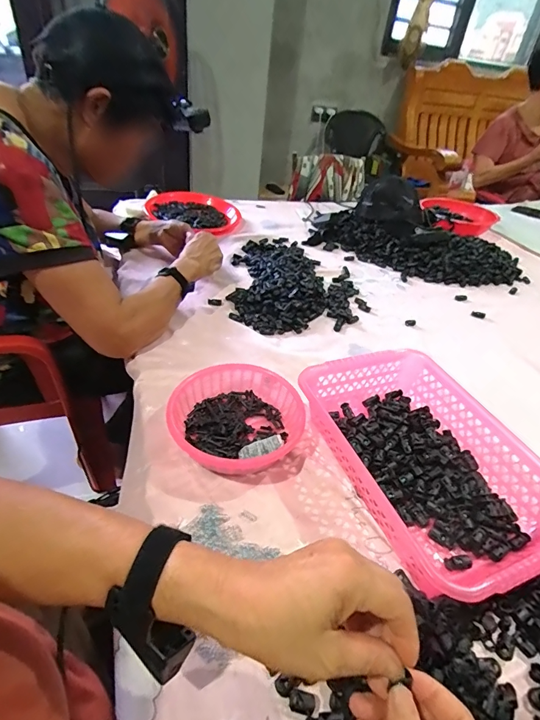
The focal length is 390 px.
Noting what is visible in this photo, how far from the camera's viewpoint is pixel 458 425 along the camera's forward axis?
0.529 meters

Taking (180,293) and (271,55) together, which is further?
(271,55)

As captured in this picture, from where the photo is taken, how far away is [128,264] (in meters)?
0.861

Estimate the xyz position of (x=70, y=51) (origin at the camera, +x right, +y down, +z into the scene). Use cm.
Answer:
(-29.4, -45.5, 57.1)

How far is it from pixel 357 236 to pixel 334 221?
0.282ft

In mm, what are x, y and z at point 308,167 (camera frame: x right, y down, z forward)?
(155, -783, 1569)

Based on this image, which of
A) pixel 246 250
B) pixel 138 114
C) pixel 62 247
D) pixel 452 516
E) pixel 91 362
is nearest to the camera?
pixel 452 516

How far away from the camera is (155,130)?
0.662m

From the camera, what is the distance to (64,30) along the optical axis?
1.795 ft

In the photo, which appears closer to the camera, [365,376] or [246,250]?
[365,376]

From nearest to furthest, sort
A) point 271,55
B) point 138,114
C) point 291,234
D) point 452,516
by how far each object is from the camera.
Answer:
1. point 452,516
2. point 138,114
3. point 291,234
4. point 271,55

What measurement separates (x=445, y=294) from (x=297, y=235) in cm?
42.7

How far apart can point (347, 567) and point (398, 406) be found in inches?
13.93

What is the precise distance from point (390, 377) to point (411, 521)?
0.219 metres

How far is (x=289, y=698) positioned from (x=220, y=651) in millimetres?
67

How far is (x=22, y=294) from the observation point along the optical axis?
62.1 cm

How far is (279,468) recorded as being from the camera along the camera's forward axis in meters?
0.491

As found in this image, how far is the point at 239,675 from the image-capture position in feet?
1.078

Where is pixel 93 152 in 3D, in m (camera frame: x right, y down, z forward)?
(-0.282, -0.333, 0.622)

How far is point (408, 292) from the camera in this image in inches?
35.07

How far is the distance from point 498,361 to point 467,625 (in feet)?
1.630

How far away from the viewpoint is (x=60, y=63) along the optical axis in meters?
0.562
